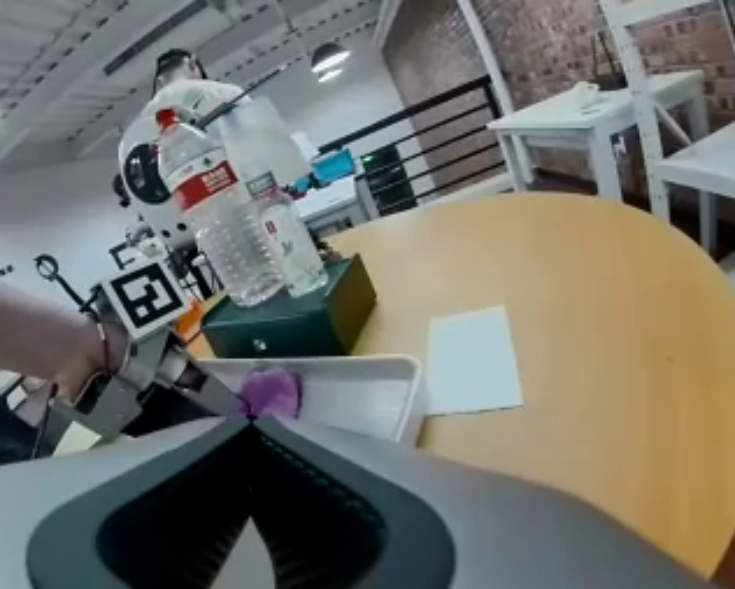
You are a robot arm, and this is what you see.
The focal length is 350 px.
The spot at (x=33, y=194) is further than the spot at (x=345, y=348) by how much?
A. 2.39 m
B. 1.59 m
A
How distant is the spot at (x=503, y=459) from the spot at (x=345, y=348)?
A. 0.06 m
B. 0.12 m
C. 0.22 m
D. 0.43 m
C
Distance of the spot at (x=33, y=194) relative to the spot at (x=426, y=19)?
A. 10.31 m
B. 20.95 m
C. 5.07 m
C
Now find how far the spot at (x=87, y=89) is from the spot at (x=275, y=10).
A. 2.41 m
B. 1.25 m
C. 0.65 m
A
Out of the spot at (x=87, y=89) and the spot at (x=503, y=459), which is closer in?
A. the spot at (x=503, y=459)
B. the spot at (x=87, y=89)
A
Say the depth of the spot at (x=15, y=203).
A. 1.25 m
B. 2.59 m
B
